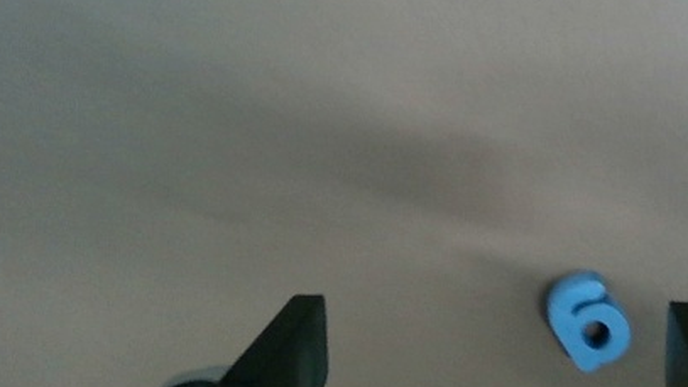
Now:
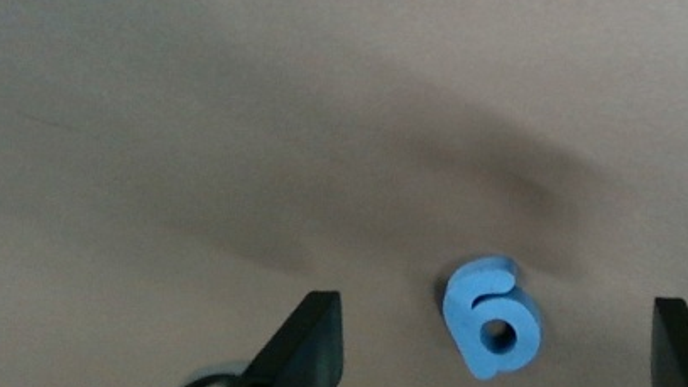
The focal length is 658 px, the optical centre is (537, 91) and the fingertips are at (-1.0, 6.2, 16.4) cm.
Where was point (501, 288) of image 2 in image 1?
[593, 295]
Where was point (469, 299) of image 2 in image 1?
[569, 309]
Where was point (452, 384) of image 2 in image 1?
[562, 378]
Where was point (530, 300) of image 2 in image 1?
[617, 302]
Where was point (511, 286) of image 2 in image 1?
[601, 293]
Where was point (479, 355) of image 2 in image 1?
[583, 353]
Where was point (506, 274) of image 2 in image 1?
[596, 284]
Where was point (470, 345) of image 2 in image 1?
[575, 345]
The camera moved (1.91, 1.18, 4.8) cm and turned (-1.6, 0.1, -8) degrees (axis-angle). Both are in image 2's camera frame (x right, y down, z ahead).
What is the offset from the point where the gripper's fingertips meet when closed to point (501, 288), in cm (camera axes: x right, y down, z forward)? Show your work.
In image 1: (593, 295)
Lens distortion: small
With the camera's turn undone = (593, 295) rotated by (1.6, -0.1, 8) degrees = (564, 281)
Disparity in x = 564 − 501 = 63 px
Pixels from centre = 564 − 537 = 27 px
Depth = (focal length × move right − pixels from centre × move ahead) ÷ disparity = (658 × 1.91 − 27 × 4.8) ÷ 63 = (1256.78 − 129.6) ÷ 63 = 1127.18 ÷ 63 = 17.9 cm
Right of the camera = (x − centre x) × depth ÷ focal length = (501 − 537) × 17.9 ÷ 658 = -1.0 cm
Down from the camera = (y − centre y) × depth ÷ focal length = (288 − 91) × 17.9 ÷ 658 = 5.4 cm
From the fingertips = (right, down, depth) − fingertips = (-1.0, 5.4, 17.9) − (-1.0, 6.2, 16.4) = (0.0, -0.8, 1.5) cm
Between the fingers? no
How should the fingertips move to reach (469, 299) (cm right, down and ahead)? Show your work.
In image 1: (569, 309)
Lens distortion: small
With the camera's turn undone = (569, 309) rotated by (1.6, -0.1, 8) degrees = (538, 291)
Disparity in x = 538 − 469 = 69 px
Pixels from centre = 538 − 537 = 1 px
Depth = (focal length × move right − pixels from centre × move ahead) ÷ disparity = (658 × 1.91 − 1 × 4.8) ÷ 69 = (1256.78 − 4.8) ÷ 69 = 1251.98 ÷ 69 = 18.1 cm
Right of the camera = (x − centre x) × depth ÷ focal length = (469 − 537) × 18.1 ÷ 658 = -1.9 cm
Down from the camera = (y − centre y) × depth ÷ focal length = (299 − 91) × 18.1 ÷ 658 = 5.7 cm
From the fingertips = (right, down, depth) − fingertips = (-1.9, 5.7, 18.1) − (-1.0, 6.2, 16.4) = (-0.9, -0.5, 1.7) cm
Between the fingers? no
